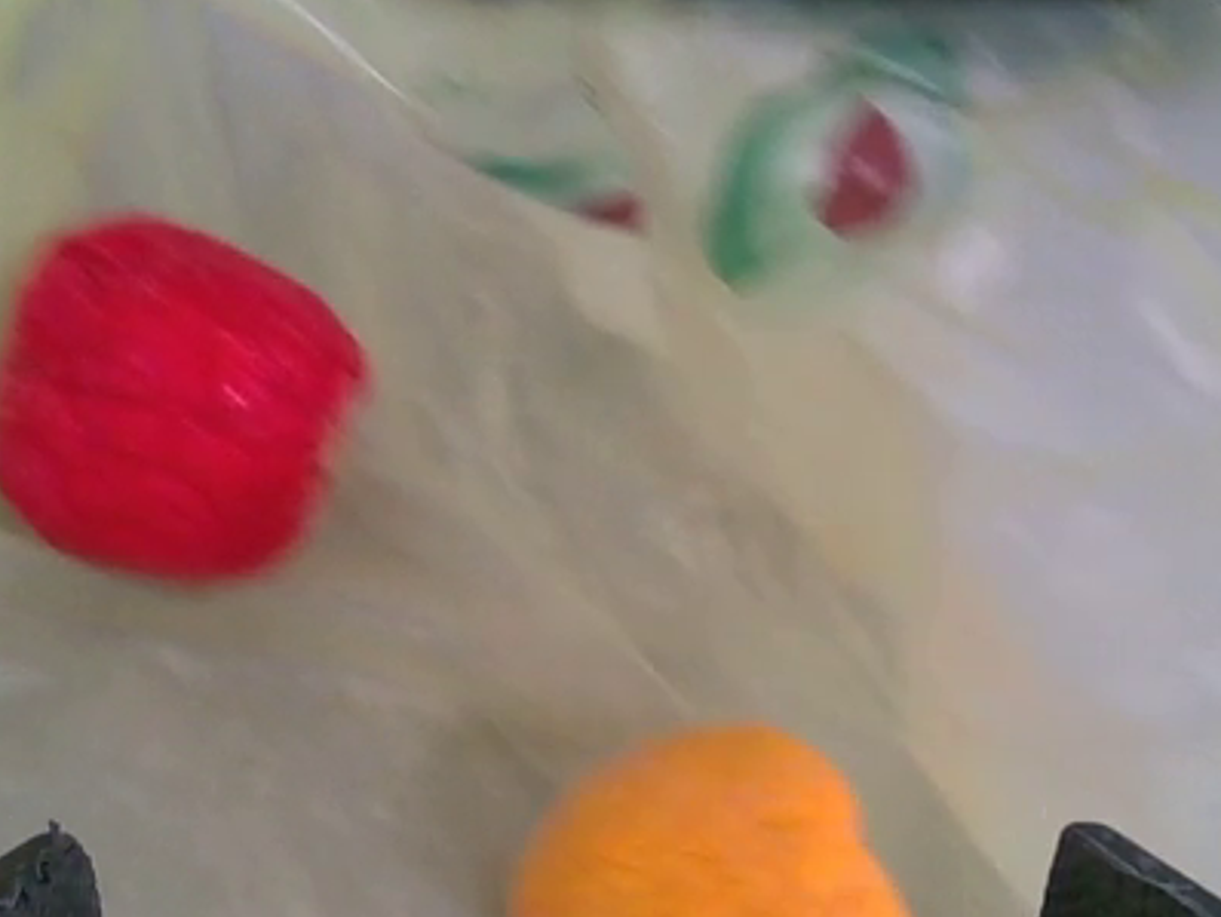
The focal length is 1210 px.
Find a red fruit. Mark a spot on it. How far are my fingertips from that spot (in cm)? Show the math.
Where the fingertips would meet: at (568, 894), depth ≈ 9.6 cm
Red fruit: at (176, 384), depth ≈ 20.0 cm
Forward = object depth − fingertip depth = 20.0 − 9.6 = 10.4 cm
Right of the fingertips ≈ -6.4 cm
Down from the fingertips ≈ -4.9 cm
Straight-line distance = √(forward² + right² + down²) = √(10.4² + (-6.4)² + (-4.9)²) = 13.2 cm
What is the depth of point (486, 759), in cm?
24.1
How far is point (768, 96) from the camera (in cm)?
13.3
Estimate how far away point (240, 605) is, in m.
0.240
